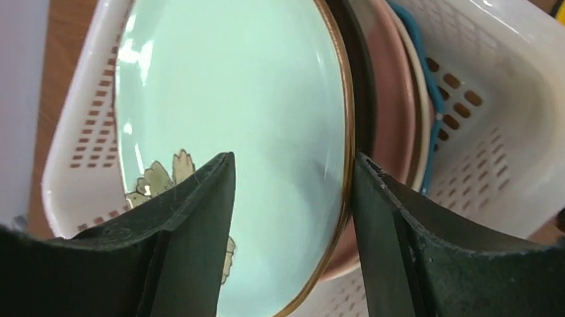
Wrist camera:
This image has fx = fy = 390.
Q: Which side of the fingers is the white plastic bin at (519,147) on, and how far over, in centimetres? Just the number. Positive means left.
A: -9
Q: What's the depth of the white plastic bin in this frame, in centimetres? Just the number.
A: 14
